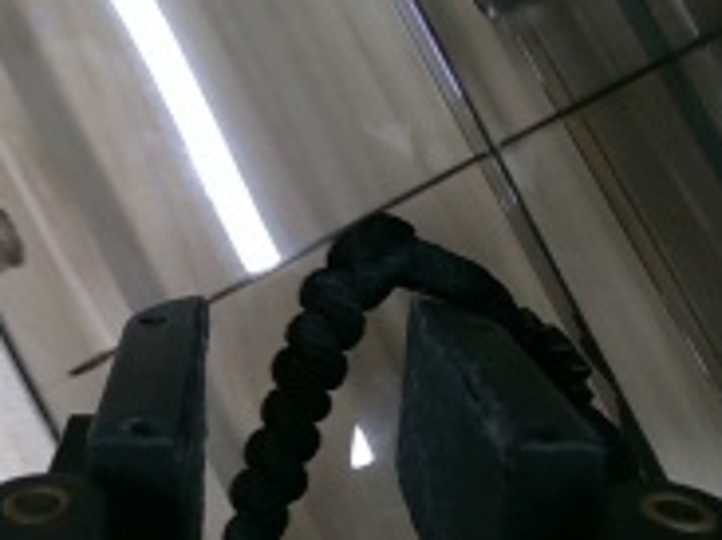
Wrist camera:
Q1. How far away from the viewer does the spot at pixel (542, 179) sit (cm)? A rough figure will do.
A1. Approximately 16 centimetres.

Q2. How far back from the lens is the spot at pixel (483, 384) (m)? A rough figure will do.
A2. Approximately 0.08 metres.

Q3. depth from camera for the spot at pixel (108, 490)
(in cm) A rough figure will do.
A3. Approximately 7 centimetres.

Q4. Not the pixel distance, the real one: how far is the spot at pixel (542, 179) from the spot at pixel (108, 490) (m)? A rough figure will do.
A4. Approximately 0.11 metres.

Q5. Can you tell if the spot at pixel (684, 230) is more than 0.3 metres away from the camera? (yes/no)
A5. No.

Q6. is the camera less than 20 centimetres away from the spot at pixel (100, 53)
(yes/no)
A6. Yes.

